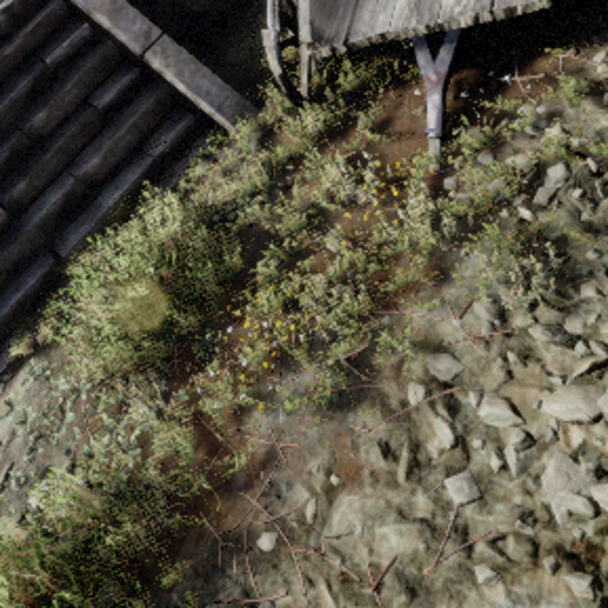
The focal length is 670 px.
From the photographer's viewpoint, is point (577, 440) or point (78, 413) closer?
point (577, 440)

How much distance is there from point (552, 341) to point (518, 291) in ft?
0.85

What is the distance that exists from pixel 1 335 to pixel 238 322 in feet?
7.36

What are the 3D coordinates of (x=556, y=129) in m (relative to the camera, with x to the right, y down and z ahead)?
(1.40, -1.01, 3.85)

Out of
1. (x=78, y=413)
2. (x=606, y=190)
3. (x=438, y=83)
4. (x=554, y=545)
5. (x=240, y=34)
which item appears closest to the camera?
(x=554, y=545)

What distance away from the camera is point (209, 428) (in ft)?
12.5

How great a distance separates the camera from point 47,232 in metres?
5.33

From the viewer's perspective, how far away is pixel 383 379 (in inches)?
139

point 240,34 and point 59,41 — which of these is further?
point 240,34

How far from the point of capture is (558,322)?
10.9ft

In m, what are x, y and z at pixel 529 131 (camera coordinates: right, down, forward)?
(1.28, -1.02, 3.93)

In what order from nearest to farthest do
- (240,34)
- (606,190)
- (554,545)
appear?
(554,545)
(606,190)
(240,34)

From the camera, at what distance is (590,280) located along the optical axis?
3.36 m

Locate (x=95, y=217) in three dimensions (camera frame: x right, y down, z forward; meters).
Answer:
(-1.72, -0.72, 5.33)

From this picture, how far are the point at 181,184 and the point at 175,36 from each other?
1766mm

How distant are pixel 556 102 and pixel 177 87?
2934 mm

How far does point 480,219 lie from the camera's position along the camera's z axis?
357 cm

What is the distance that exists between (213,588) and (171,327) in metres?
1.58

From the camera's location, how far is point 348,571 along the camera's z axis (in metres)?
3.21

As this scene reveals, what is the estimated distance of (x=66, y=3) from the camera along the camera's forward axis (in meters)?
5.48

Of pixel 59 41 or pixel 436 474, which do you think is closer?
pixel 436 474

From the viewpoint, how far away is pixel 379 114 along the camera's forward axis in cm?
466

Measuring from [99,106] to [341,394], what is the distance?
3.28 m
